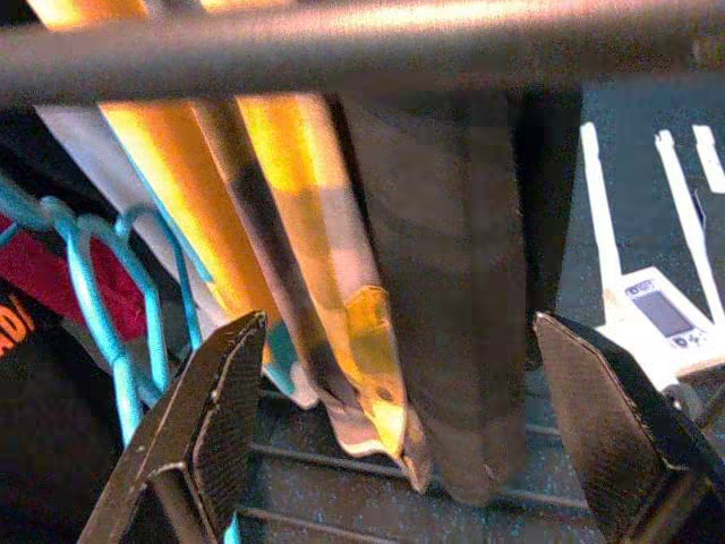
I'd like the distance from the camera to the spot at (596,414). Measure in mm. Looks like 85 millimeters.
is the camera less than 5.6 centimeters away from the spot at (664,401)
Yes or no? No.
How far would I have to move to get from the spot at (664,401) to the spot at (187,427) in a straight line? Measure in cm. That's roughly 8.1 centimeters.
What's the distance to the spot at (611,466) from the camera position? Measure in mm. Roughly 80 millimeters from the viewpoint.
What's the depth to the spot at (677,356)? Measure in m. Somewhere near 0.734 meters.
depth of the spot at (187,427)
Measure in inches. Estimated at 2.8 inches.
